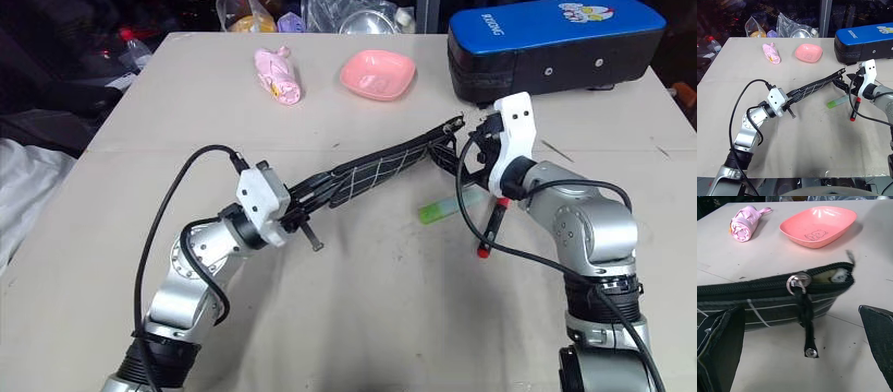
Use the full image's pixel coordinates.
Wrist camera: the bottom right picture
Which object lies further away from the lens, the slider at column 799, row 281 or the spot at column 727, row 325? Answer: slider at column 799, row 281
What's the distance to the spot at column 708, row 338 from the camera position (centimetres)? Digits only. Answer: 5.9
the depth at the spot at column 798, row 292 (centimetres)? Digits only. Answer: 9.3
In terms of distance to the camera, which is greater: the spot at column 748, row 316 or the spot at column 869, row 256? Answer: spot at column 869, row 256
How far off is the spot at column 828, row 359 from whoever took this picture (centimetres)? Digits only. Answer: 17.7
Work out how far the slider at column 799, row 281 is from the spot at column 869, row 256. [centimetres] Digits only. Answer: 23.4
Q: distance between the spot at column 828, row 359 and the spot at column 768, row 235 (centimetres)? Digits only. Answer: 33.4
